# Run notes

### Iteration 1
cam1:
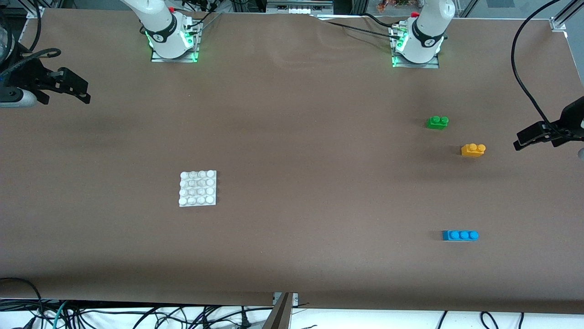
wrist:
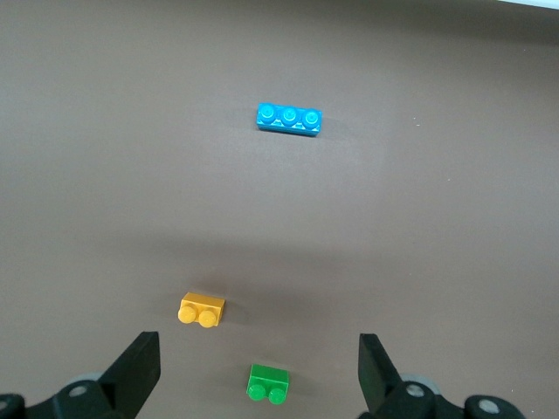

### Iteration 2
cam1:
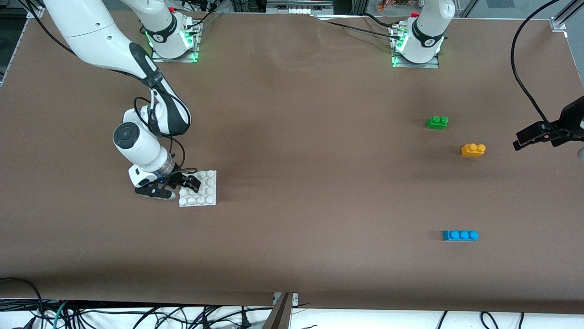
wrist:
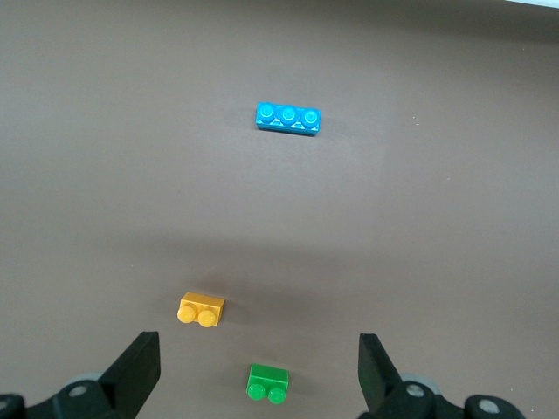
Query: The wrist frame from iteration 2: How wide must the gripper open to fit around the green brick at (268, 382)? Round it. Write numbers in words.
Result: six centimetres
